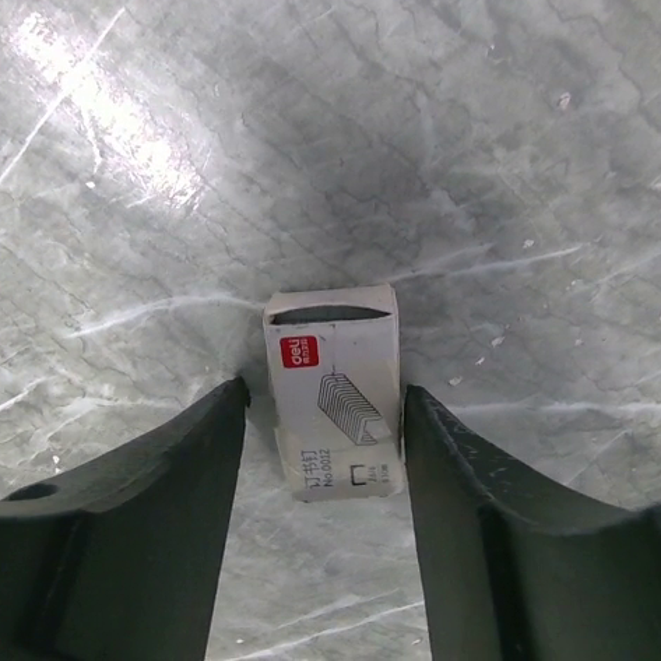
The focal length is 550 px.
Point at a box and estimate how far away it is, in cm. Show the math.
Position in the image: (334, 354)
Endpoints: (274, 399), (398, 389)
Size in pixels = sqrt((398 - 274)**2 + (399 - 389)**2) = 124 px
Actual size ~ 3.1 cm
Depth = focal length * actual size / size in pixels = 550 * 3.1 / 124 = 13.8 cm
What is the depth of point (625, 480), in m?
0.170
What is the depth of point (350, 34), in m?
0.112
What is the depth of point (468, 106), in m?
0.119
